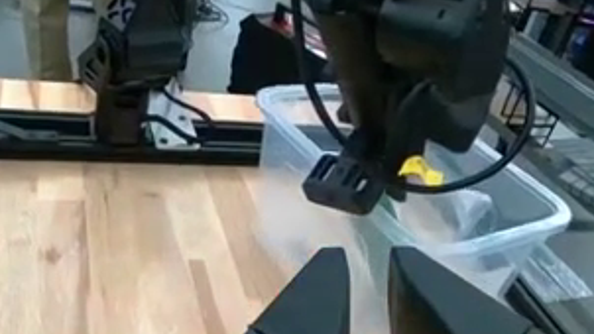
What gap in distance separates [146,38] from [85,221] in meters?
0.19

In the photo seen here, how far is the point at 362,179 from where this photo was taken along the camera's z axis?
17.70 inches

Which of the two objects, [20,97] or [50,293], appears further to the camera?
[20,97]

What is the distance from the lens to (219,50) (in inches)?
122.90

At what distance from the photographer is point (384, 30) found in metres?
0.39

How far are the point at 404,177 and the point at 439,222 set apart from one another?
0.13m

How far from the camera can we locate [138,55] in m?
0.63

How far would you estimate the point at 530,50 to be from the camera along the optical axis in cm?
190.7

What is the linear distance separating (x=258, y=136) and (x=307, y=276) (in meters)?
0.71

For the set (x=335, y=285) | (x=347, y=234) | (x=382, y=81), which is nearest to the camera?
(x=335, y=285)

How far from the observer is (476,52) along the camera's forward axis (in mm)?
373

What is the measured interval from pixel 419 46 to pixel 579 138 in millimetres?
1742

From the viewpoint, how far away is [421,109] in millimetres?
427

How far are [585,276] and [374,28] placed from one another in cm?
207.5

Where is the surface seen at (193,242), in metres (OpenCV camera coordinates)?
(-0.100, 0.073, 0.621)

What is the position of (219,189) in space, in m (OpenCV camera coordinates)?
(-0.086, 0.025, 0.710)

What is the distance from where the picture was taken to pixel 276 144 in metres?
0.56

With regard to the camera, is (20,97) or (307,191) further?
(20,97)

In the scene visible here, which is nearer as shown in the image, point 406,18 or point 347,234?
point 406,18

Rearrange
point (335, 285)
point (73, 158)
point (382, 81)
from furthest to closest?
1. point (73, 158)
2. point (382, 81)
3. point (335, 285)

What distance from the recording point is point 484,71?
15.29 inches

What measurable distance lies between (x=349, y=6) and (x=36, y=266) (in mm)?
347

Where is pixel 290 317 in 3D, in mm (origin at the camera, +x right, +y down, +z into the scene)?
(-1, 19, 78)
